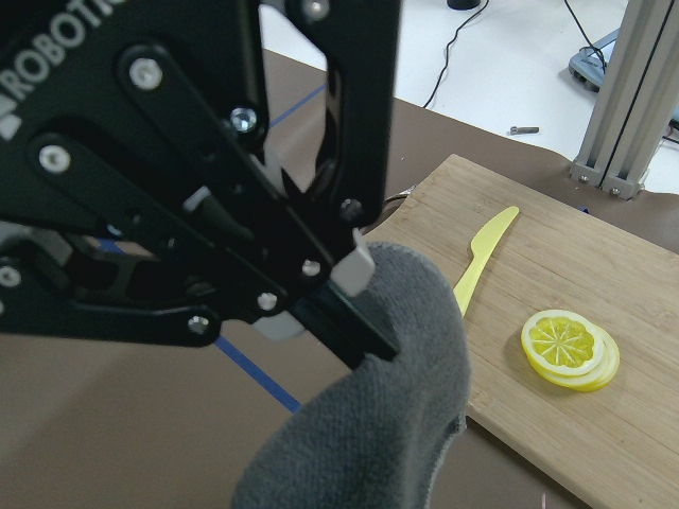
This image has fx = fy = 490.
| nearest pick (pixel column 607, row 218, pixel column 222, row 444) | pixel column 222, row 444 |
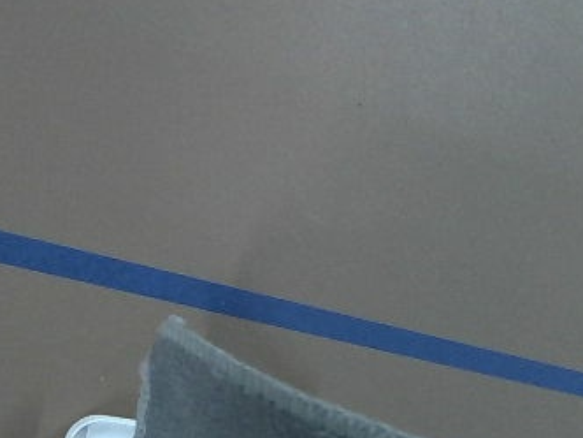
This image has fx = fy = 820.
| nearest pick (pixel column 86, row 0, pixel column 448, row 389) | pixel column 86, row 0 |
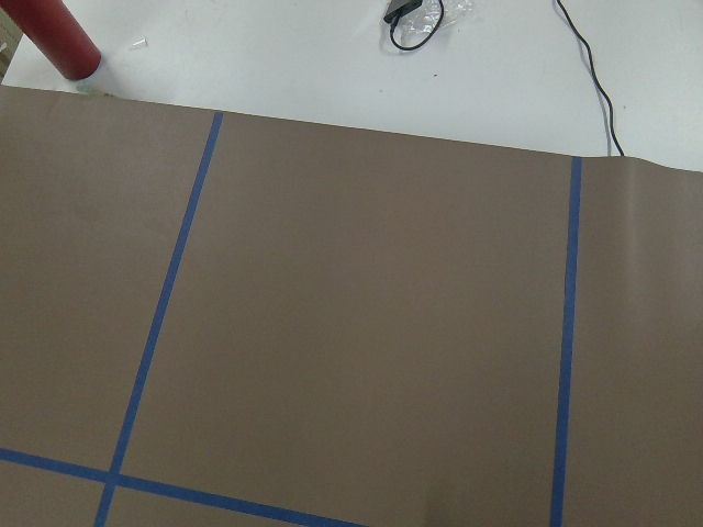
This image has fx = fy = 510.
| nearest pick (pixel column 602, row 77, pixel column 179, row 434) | pixel column 179, row 434 |
